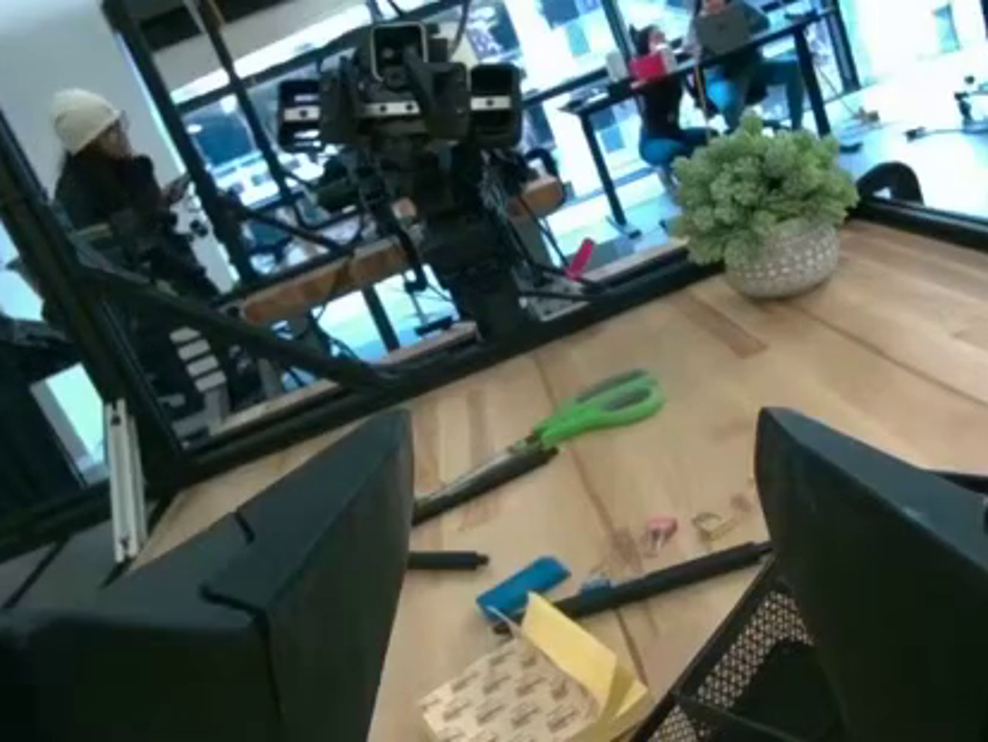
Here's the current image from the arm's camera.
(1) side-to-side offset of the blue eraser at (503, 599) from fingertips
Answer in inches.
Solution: left 0.9
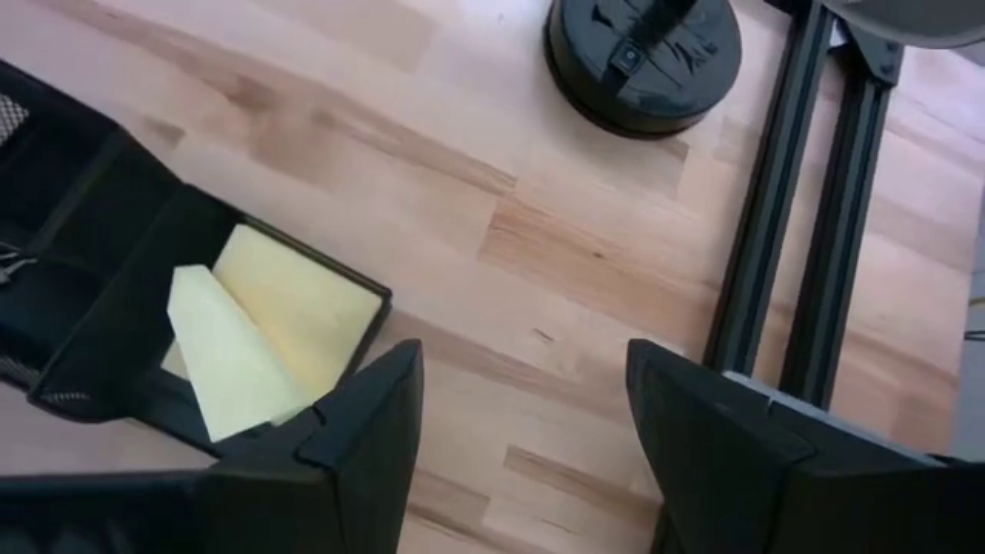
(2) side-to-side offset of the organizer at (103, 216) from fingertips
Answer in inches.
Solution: left 5.9
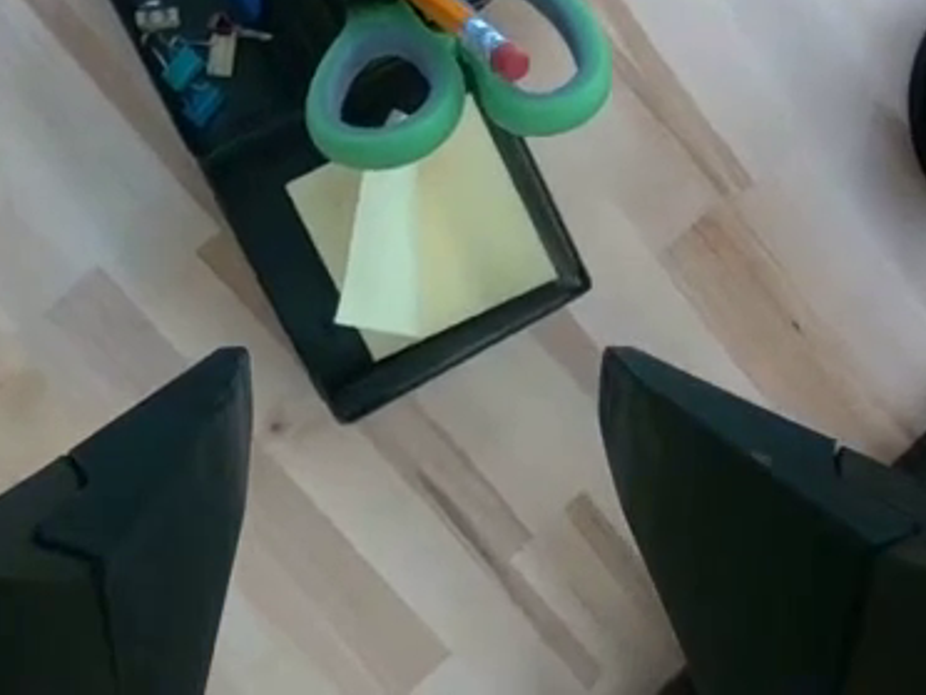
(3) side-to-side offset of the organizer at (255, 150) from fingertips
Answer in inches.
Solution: left 2.1
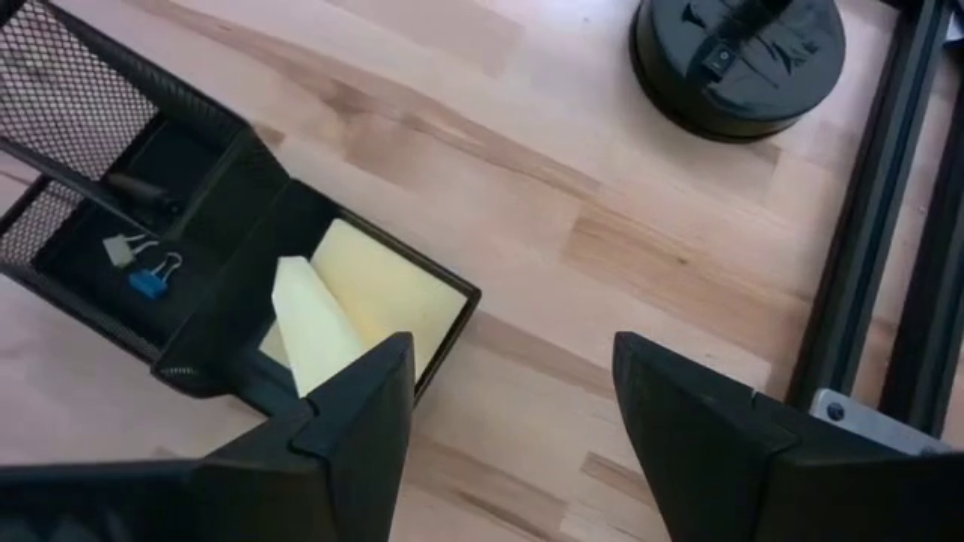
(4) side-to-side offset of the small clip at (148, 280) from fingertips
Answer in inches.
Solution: left 7.2
